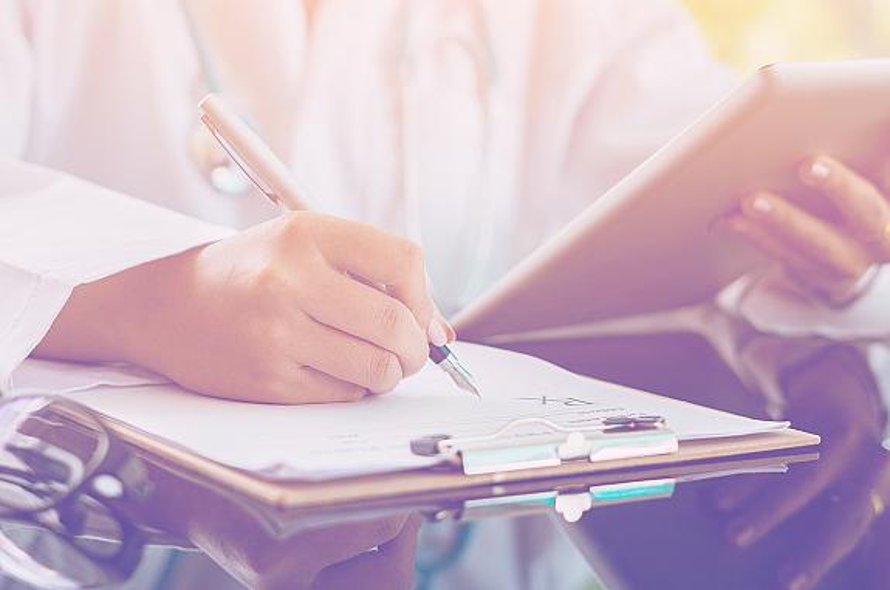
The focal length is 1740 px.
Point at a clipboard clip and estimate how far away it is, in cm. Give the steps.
Position in the image: (551, 445)
Edges: (412, 451), (675, 435)
Apparent size = sqrt((675 - 412)^2 + (451 - 435)^2) = 263 px
Real size ≈ 8.9 cm
Distance = focal length * real size / apparent size = 1740 * 8.9 / 263 = 58.9 cm
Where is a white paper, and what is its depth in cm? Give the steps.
Position in the image: (392, 418)
Edges: (70, 394), (782, 425)
Apparent size = sqrt((782 - 70)^2 + (425 - 394)^2) = 713 px
Real size ≈ 26.2 cm
Distance = focal length * real size / apparent size = 1740 * 26.2 / 713 = 63.9 cm
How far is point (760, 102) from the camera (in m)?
0.713
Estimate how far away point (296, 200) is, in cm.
72.5
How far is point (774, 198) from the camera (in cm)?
85.4
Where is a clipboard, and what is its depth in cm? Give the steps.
Position in the image: (452, 477)
Edges: (124, 440), (818, 440)
Apparent size = 818 - 124 = 694 px
Real size ≈ 22.9 cm
Distance = focal length * real size / apparent size = 1740 * 22.9 / 694 = 57.4 cm
